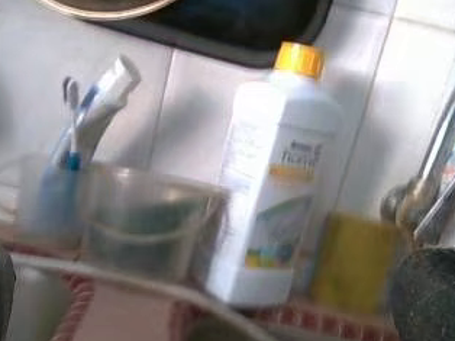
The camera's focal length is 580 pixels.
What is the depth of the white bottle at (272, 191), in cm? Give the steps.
Actual size ≈ 22.8 cm
Edge pixels: (251, 307), (299, 46)
Size in pixels = √((299 - 251)² + (307 - 46)²) = 265 px
Depth = focal length · actual size / size in pixels = 580 · 22.8 / 265 = 49.9 cm
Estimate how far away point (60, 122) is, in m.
0.589
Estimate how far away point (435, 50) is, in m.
0.548
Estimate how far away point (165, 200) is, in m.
0.493
